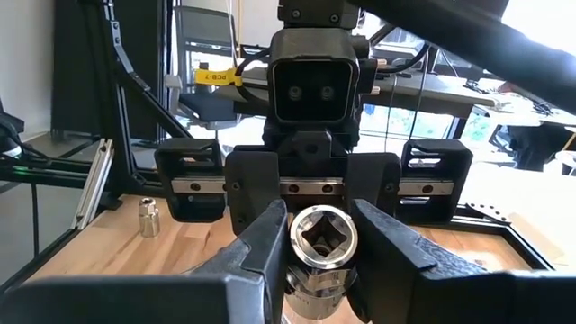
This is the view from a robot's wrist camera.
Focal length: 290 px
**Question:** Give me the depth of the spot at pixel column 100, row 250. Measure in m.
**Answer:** approx. 0.411 m

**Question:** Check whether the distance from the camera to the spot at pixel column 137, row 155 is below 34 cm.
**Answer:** no

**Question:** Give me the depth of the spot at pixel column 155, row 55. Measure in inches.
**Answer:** approx. 74.5 in

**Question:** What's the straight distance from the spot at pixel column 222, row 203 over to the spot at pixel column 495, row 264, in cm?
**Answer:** approx. 48.8 cm

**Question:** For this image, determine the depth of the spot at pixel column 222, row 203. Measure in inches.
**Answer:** approx. 7.7 in

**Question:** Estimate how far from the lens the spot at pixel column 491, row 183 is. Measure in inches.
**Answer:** approx. 36.2 in

